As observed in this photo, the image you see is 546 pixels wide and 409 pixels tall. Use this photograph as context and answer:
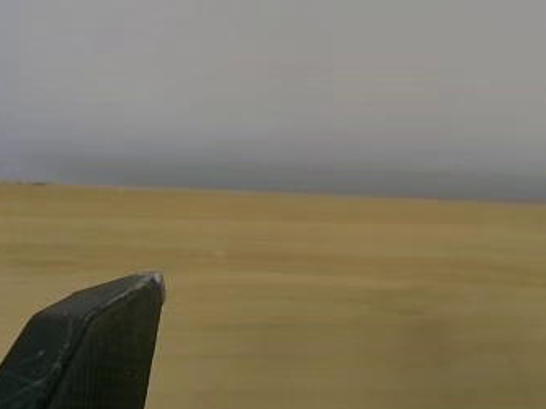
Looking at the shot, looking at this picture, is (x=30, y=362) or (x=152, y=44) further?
(x=152, y=44)

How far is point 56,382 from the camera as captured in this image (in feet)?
0.22

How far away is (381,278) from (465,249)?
0.04 m

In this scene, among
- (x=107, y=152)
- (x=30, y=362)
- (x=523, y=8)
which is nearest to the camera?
(x=30, y=362)

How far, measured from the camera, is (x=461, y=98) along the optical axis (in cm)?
22.6

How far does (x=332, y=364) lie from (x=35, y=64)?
16.0cm

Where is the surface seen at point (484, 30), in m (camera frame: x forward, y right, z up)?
(0.206, 0.069, 0.057)

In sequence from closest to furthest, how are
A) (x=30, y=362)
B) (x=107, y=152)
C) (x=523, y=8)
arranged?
(x=30, y=362) → (x=523, y=8) → (x=107, y=152)

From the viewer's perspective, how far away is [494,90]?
0.22 metres

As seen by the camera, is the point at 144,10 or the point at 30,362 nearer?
the point at 30,362

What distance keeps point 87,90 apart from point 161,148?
35mm

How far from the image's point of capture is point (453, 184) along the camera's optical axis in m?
0.25

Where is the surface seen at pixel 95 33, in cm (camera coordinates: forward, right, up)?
(23.9, -6.3, 6.1)

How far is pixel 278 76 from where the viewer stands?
0.771ft

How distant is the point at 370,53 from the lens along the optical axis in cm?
22.0

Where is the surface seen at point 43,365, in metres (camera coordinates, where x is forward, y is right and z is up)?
(0.069, -0.024, -0.017)

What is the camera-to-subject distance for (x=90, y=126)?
0.876 ft

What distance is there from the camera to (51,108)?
0.874 ft

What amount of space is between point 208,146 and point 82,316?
186 millimetres

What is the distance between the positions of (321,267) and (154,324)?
144 mm

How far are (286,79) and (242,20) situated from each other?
0.086 feet

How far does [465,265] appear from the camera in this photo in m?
0.23

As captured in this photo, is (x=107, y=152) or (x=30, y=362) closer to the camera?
(x=30, y=362)
